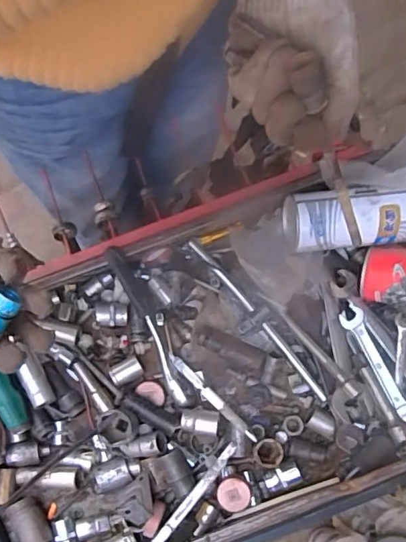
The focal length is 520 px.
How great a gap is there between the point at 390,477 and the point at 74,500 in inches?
13.87

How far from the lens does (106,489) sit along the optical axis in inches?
21.97

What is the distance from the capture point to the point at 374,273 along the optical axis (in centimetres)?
59.8

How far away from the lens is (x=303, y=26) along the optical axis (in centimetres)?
39.1

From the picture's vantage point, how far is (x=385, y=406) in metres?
0.572

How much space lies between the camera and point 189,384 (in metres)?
0.600

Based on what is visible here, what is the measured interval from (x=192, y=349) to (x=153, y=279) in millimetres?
100

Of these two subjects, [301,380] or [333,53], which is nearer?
[333,53]

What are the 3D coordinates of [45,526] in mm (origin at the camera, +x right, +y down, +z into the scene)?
(-177, 289, 543)

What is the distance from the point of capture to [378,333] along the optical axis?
61.3 cm

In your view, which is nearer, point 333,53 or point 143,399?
point 333,53

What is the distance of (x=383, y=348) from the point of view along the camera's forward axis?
1.987ft

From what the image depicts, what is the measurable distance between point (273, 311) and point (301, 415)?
0.418 feet

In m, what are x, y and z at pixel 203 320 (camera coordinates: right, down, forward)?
(-0.001, 0.062, 0.616)

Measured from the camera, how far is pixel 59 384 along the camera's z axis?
0.596 m

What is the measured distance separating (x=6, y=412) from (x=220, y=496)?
255 mm

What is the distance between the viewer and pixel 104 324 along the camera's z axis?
2.059 ft

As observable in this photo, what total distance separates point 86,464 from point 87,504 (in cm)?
5.2

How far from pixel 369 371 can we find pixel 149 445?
0.262m

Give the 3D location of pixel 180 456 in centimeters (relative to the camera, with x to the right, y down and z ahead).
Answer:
(-2.6, 21.0, 56.1)
